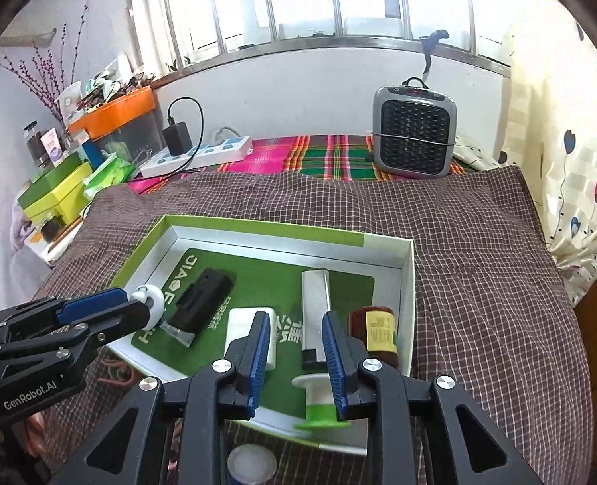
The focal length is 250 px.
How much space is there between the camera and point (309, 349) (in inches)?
5.79

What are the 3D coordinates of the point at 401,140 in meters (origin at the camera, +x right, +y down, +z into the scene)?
(0.138, -0.138, 0.290)

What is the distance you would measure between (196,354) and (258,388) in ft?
0.362

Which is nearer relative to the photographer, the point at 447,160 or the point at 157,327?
the point at 157,327

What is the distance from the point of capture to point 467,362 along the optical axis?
0.430 ft

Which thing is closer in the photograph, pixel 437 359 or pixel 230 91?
pixel 437 359

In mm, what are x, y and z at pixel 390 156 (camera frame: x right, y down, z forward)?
(127, -120, 310)

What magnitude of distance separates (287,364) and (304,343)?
0.062 feet

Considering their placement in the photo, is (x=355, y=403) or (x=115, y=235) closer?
(x=355, y=403)

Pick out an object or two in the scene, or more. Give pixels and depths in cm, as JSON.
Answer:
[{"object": "white disc", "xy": [252, 464], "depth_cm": 9.2}]

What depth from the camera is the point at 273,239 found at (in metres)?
0.211

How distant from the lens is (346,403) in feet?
0.211

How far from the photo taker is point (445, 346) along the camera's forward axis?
14.5 centimetres

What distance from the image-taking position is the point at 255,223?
204mm

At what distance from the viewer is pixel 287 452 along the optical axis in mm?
107

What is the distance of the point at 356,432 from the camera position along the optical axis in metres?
0.112

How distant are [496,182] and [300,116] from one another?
0.414 meters

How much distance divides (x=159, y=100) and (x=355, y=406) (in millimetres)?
795
